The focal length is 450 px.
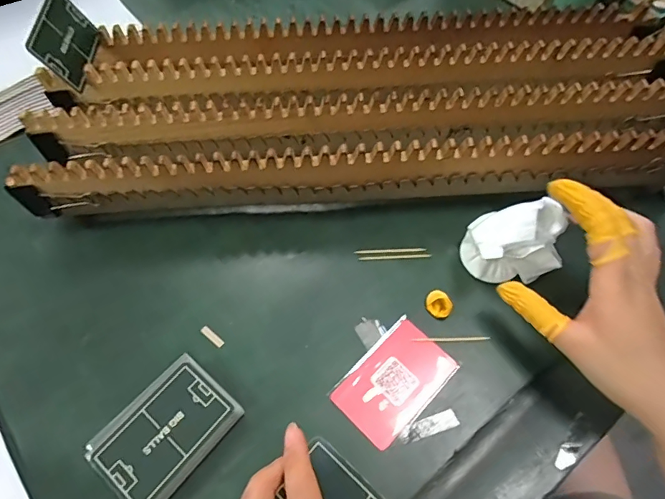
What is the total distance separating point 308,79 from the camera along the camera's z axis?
41.4 cm

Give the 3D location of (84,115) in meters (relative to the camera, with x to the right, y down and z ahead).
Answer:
(-0.208, -0.113, 0.383)

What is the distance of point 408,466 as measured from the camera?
0.30 m

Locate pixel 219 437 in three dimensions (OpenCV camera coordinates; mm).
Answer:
(-78, 130, 310)

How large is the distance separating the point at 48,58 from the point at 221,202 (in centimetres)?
18.3

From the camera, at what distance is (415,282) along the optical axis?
372 mm

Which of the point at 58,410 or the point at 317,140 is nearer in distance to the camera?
the point at 58,410

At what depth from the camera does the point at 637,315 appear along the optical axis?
0.27 meters

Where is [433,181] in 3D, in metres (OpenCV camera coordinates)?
(0.086, -0.058, 0.375)

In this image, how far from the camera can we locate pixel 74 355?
353mm

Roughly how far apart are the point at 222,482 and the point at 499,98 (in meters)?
0.37

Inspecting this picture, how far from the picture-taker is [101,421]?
1.083 feet

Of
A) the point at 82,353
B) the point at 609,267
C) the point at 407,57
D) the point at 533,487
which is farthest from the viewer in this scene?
the point at 407,57

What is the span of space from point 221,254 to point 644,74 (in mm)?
431

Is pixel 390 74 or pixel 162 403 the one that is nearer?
pixel 162 403

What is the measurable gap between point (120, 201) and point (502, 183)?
1.070 feet

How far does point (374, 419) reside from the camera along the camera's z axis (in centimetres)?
31.9

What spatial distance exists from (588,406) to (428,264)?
0.530 feet

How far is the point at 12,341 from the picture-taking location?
35.9cm

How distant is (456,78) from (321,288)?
9.29 inches

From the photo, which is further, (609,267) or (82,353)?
(82,353)

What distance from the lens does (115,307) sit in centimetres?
37.6

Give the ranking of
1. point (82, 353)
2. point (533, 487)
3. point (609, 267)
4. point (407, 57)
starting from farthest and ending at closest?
point (407, 57) → point (82, 353) → point (533, 487) → point (609, 267)
